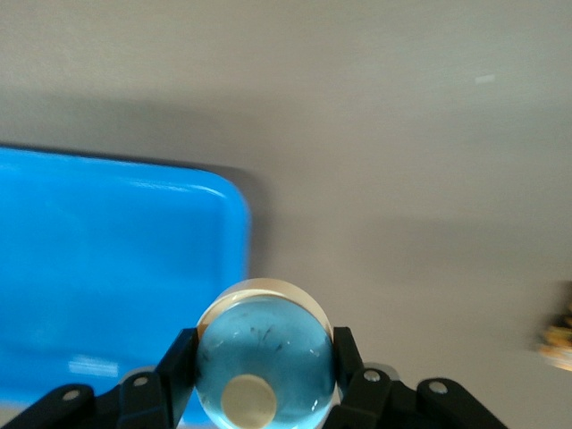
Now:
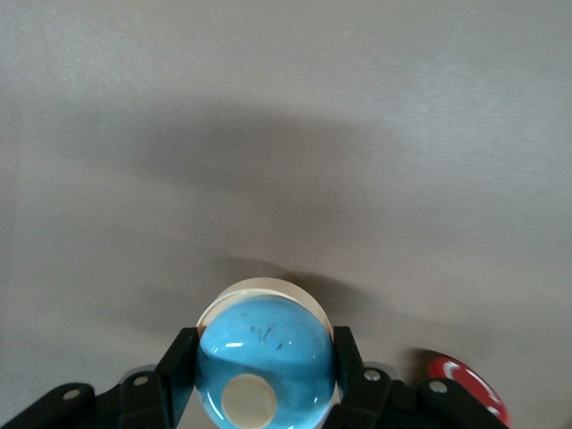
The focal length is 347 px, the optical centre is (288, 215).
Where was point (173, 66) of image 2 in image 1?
[422, 150]
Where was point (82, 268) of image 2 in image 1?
[360, 274]
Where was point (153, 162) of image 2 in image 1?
[408, 205]
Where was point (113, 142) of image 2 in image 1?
[383, 198]
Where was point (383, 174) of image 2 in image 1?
[548, 189]
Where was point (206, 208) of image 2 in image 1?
[441, 226]
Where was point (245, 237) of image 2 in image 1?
[465, 238]
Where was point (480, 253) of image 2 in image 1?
out of view
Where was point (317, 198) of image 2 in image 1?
[509, 209]
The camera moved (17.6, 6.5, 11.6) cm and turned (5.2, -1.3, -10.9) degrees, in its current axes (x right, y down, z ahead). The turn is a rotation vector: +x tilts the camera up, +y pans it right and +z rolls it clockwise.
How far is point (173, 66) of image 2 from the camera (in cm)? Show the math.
In image 1: (422, 150)
Lens distortion: small
Without the rotation = (422, 150) rotated by (-5.2, 1.3, 10.9) degrees = (437, 209)
Disparity in x = 437 − 173 = 264 px
Pixels from centre = 437 − 288 = 149 px
Depth = (focal length × move right − pixels from centre × move ahead) ÷ disparity = (347 × 17.6 − 149 × 11.6) ÷ 264 = (6107.2 − 1728.4) ÷ 264 = 4378.8 ÷ 264 = 16.6 cm
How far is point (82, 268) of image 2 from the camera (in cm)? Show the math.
In image 1: (360, 274)
Lens distortion: small
Without the rotation = (360, 274) rotated by (-5.2, 1.3, 10.9) degrees = (354, 321)
Disparity in x = 354 − 82 = 272 px
Pixels from centre = 354 − 288 = 66 px
Depth = (focal length × move right − pixels from centre × move ahead) ÷ disparity = (347 × 17.6 − 66 × 11.6) ÷ 272 = (6107.2 − 765.6) ÷ 272 = 5341.6 ÷ 272 = 19.6 cm
